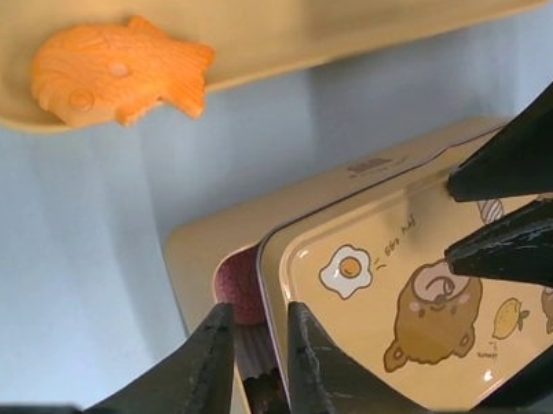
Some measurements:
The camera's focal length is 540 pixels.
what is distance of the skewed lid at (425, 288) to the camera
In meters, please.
0.210 metres
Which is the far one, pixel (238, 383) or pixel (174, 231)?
Pixel (174, 231)
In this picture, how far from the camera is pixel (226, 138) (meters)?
0.225 metres
